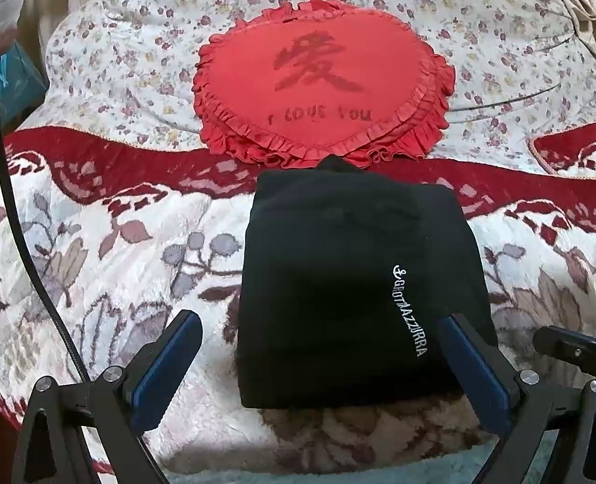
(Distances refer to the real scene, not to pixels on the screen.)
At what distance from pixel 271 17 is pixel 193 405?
1.926ft

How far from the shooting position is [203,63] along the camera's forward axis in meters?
0.44

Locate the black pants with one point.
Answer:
(357, 288)

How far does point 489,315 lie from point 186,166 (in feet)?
1.28

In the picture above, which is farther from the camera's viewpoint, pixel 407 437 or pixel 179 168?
pixel 179 168

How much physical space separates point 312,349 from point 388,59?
406 millimetres

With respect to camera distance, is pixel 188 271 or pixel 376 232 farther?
pixel 188 271

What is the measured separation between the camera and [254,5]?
0.43m

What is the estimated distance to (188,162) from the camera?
382 millimetres

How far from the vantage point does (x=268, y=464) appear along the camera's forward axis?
0.15 meters

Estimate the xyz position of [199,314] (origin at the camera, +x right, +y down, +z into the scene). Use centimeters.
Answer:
(-8.0, 5.8, 21.7)

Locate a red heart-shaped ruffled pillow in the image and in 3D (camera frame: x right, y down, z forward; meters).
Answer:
[324, 79], at (0.033, -0.219, 0.340)

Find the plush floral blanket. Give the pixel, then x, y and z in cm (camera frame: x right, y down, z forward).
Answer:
(106, 260), at (-21.0, 2.0, 26.1)

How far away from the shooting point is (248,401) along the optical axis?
5.89 inches

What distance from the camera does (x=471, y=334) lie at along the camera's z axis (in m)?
0.09

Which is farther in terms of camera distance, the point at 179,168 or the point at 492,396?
the point at 179,168

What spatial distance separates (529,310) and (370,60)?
37.9 centimetres

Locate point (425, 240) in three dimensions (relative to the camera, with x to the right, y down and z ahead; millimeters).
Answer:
(94, -1, 197)

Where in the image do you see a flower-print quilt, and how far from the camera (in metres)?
(139,42), 0.449 metres

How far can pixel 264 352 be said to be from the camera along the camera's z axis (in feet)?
0.52

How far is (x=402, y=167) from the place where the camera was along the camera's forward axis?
33.7 centimetres
